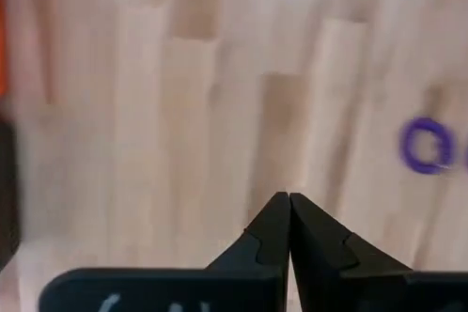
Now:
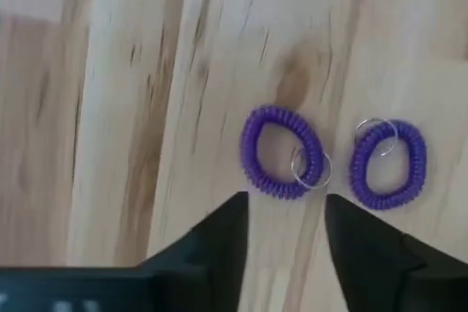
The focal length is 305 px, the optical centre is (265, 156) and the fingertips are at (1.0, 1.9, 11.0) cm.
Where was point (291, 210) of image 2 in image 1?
[427, 181]
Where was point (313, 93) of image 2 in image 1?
[452, 106]
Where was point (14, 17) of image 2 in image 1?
[269, 75]
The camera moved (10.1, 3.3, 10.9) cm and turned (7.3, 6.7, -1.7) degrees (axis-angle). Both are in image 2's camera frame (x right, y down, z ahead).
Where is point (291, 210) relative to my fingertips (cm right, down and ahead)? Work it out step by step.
Match in image 1: (427, 181)
Lens distortion: small
Without the rotation = (427, 181) rotated by (-7.3, -6.7, 1.7) degrees = (385, 223)
Shift in x = 385 - 291 = 94 px
Pixels from centre = 385 - 265 = 120 px
Depth = (focal length * move right - pixels from centre * move ahead) / shift = (305 * 10.1 - 120 * 10.9) / 94 = (3080.5 - 1308) / 94 = 1772.5 / 94 = 18.9 cm
Right of the camera = (x - centre x) * depth / focal length = (291 - 265) * 18.9 / 305 = 1.6 cm
Down from the camera = (y - centre y) * depth / focal length = (210 - 156) * 18.9 / 305 = 3.3 cm
From the fingertips = (right, down, depth) - fingertips = (1.6, 3.3, 18.9) - (1.0, 1.9, 11.0) = (0.6, 1.4, 7.9) cm
Would closing now pinch that exact spot? no
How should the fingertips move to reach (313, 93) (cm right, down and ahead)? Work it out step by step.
Match in image 1: (452, 106)
Lens distortion: small
Without the rotation = (452, 106) rotated by (-7.3, -6.7, 1.7) degrees = (405, 152)
Shift in x = 405 - 313 = 92 px
Pixels from centre = 405 - 265 = 140 px
Depth = (focal length * move right - pixels from centre * move ahead) / shift = (305 * 10.1 - 140 * 10.9) / 92 = (3080.5 - 1526) / 92 = 1554.5 / 92 = 16.9 cm
Right of the camera = (x - centre x) * depth / focal length = (313 - 265) * 16.9 / 305 = 2.7 cm
Down from the camera = (y - centre y) * depth / focal length = (93 - 156) * 16.9 / 305 = -3.5 cm
From the fingertips = (right, down, depth) - fingertips = (2.7, -3.5, 16.9) - (1.0, 1.9, 11.0) = (1.7, -5.4, 5.9) cm
Would closing now pinch that exact spot? no
